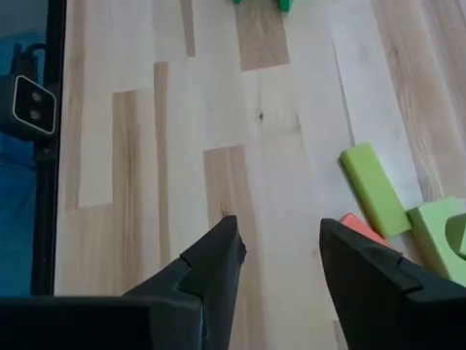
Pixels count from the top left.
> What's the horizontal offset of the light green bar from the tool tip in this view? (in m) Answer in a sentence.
The TCP must translate sideways to align with the light green bar, by 0.085 m right.
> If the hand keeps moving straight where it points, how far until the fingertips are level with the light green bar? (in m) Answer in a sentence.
The remaining forward travel before the fingers are even with the light green bar is 0.130 m.
